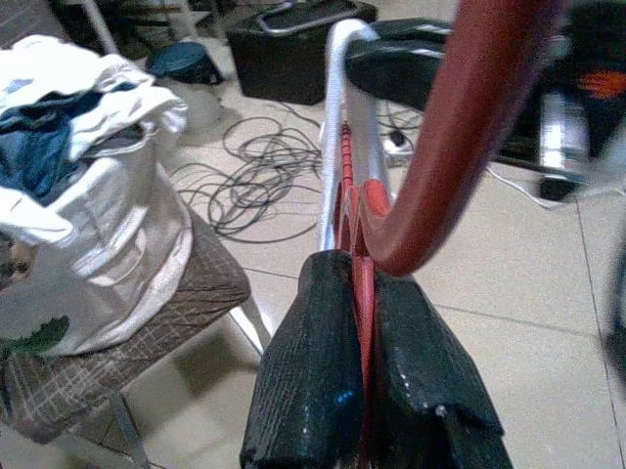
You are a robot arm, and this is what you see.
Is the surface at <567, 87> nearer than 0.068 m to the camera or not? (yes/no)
No.
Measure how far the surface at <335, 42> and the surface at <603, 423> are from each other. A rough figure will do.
1.03 m.
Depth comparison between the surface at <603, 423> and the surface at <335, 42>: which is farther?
The surface at <603, 423>.
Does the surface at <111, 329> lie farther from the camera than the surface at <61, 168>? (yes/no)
Yes.
